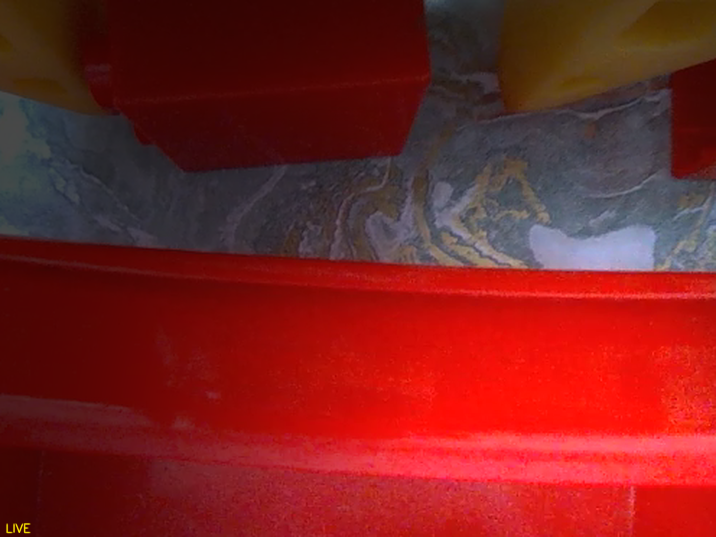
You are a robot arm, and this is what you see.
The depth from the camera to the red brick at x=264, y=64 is 6.8 cm.
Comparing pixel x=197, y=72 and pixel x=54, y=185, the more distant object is pixel x=54, y=185.
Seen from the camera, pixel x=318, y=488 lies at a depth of 9.2 cm.
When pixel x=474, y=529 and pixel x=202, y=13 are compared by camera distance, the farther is pixel x=474, y=529.
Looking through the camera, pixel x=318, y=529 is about 9.1 cm away.
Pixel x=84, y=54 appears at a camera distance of 7.6 cm.
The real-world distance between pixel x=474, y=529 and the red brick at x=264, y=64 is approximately 7.7 cm.
